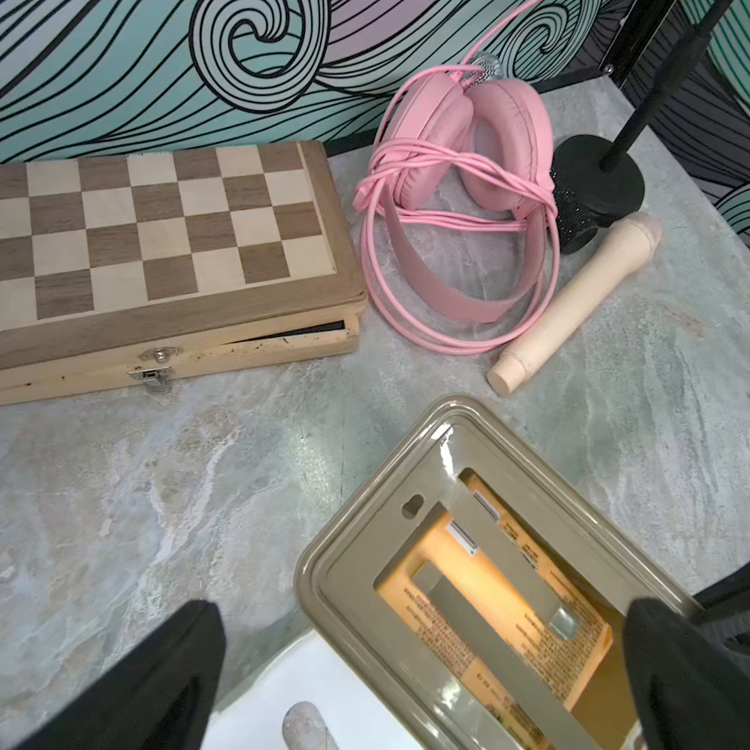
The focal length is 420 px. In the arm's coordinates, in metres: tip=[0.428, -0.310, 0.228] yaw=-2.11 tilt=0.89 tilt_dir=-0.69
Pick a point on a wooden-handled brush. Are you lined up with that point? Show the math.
Wooden-handled brush: pixel (576, 298)
Spot straight below the gripper: (382, 600)
Gap right in the image ~ 0.171 m
Gap up in the image ~ 0.217 m
Image right, in the arm's axes = (cos(yaw), sin(yaw)) = (cos(-2.11), sin(-2.11)) = (-0.513, -0.858)
Image up, in the arm's axes = (-sin(yaw), cos(yaw)) = (0.858, -0.513)
Move = gap right * image right + gap up * image up = 0.171 * (-0.513, -0.858) + 0.217 * (0.858, -0.513) = (0.098, -0.258) m
New position = tip + move = (0.428, -0.310) + (0.098, -0.258) = (0.526, -0.568) m
Distance to move = sqrt(0.098**2 + (-0.258)**2) = 0.276 m
Lined up (within 0.02 m)? 0.276 >= 0.02, so no
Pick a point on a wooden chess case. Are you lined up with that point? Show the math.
Wooden chess case: pixel (109, 240)
Spot straight below the gripper: (382, 600)
Gap right in the image ~ -0.183 m
Gap up in the image ~ 0.203 m
Image right, in the arm's axes = (cos(yaw), sin(yaw)) = (cos(-2.11), sin(-2.11)) = (-0.513, -0.858)
Image up, in the arm's axes = (-sin(yaw), cos(yaw)) = (0.858, -0.513)
Move = gap right * image right + gap up * image up = -0.183 * (-0.513, -0.858) + 0.203 * (0.858, -0.513) = (0.268, 0.053) m
New position = tip + move = (0.428, -0.310) + (0.268, 0.053) = (0.696, -0.257) m
Distance to move = sqrt(0.268**2 + 0.053**2) = 0.273 m
Lined up (within 0.02 m)? 0.273 >= 0.02, so no
